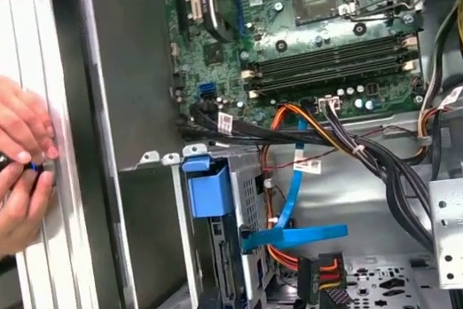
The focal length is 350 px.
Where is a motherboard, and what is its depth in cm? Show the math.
Pixel: (309, 28)
Opposite edges: (170, 37), (417, 37)
Span in pixels = 417 − 170 = 247 px
Real span ≈ 24.4 cm
Depth = focal length × real span / span in pixels = 350 × 24.4 / 247 = 34.6 cm
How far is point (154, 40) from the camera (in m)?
0.344
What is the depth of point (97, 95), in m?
0.236
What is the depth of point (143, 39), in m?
0.319
